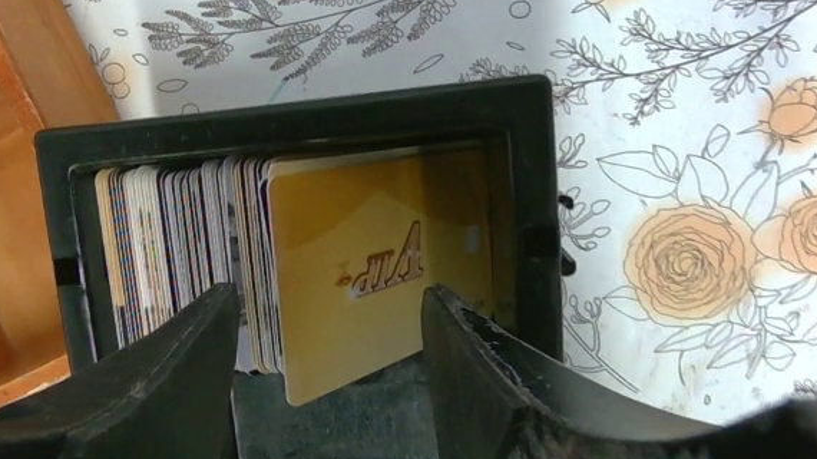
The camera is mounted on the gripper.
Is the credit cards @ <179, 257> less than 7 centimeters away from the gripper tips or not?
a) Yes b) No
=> a
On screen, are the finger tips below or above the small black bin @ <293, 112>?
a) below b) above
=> a
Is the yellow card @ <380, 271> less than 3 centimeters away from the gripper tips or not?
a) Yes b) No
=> a
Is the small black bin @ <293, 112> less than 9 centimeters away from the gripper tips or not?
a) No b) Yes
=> b
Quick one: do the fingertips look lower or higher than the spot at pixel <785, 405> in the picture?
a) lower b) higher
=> b
